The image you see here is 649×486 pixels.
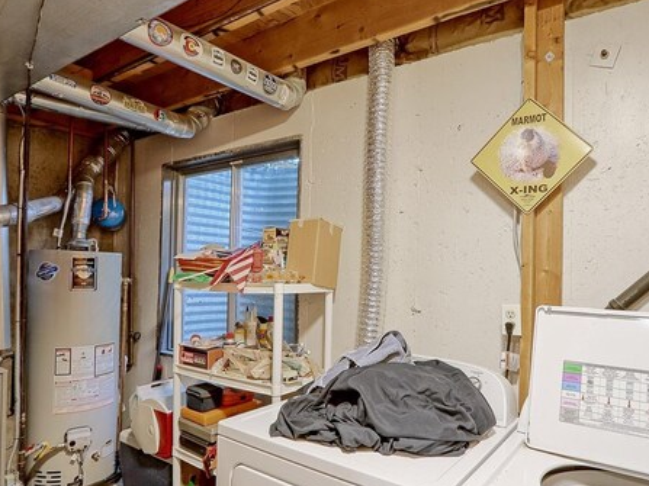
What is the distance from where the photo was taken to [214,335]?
2.97m

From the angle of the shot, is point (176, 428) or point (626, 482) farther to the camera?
point (176, 428)

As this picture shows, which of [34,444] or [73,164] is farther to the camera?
[73,164]

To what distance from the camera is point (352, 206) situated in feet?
7.15

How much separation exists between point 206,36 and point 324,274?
1.40m

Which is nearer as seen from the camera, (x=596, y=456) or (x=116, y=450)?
(x=596, y=456)

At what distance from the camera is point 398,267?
6.56ft

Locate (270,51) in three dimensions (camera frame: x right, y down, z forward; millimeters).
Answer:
(-278, -1023, 2412)

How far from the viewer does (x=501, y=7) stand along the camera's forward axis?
180 cm

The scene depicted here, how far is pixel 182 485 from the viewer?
216cm

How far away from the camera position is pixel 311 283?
2.06 m

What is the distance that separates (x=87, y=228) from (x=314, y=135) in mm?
1941

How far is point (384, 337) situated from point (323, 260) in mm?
580

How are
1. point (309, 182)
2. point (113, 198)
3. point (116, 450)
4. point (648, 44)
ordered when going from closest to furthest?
point (648, 44) → point (309, 182) → point (116, 450) → point (113, 198)

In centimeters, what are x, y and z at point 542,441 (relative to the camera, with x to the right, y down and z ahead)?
(66, 60, 122)

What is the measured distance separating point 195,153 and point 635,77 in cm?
251

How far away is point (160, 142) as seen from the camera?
330cm

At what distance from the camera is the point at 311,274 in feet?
6.75

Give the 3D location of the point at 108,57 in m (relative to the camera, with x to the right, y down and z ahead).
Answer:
(-1.27, -1.10, 2.74)

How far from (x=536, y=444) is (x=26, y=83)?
2251 millimetres

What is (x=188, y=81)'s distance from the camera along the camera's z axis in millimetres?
2834

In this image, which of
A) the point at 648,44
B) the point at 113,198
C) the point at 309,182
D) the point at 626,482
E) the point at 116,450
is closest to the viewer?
the point at 626,482

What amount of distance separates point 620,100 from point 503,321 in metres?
0.91
